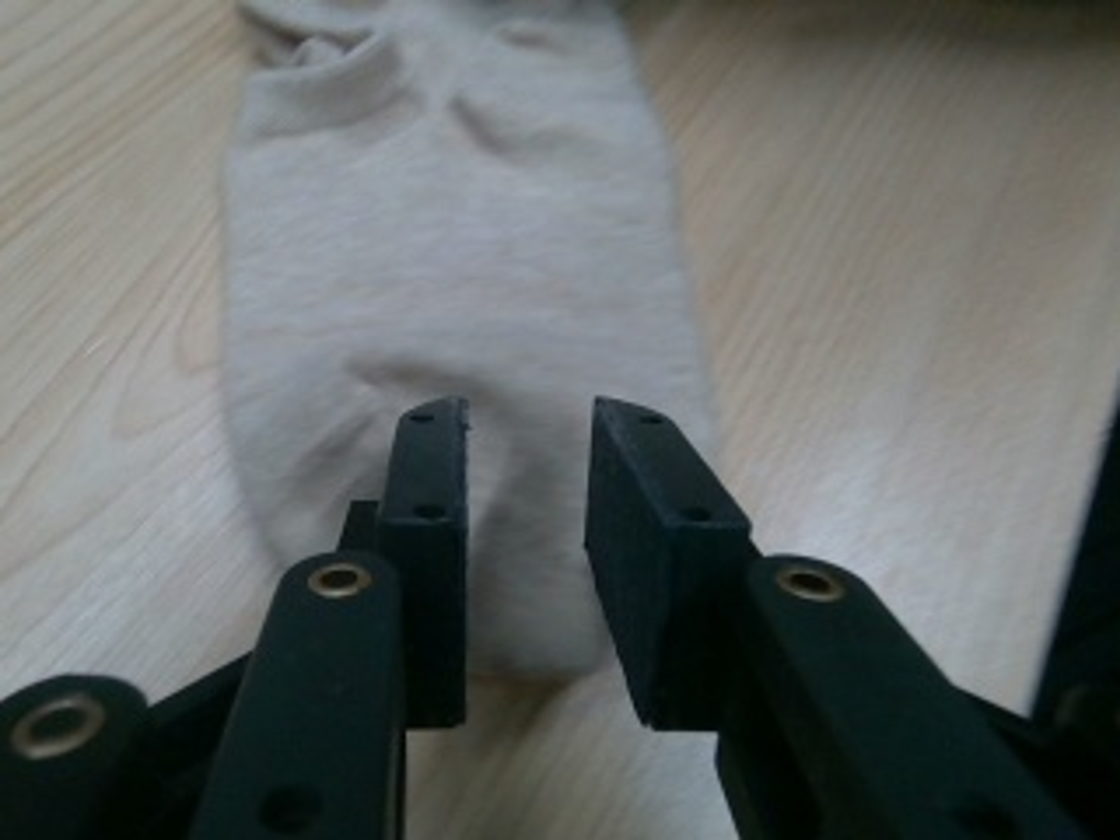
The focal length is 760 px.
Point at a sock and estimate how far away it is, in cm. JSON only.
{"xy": [456, 250], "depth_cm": 14.1}
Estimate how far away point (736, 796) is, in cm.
7.2
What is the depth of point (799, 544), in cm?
12.4
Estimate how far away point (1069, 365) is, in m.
0.14
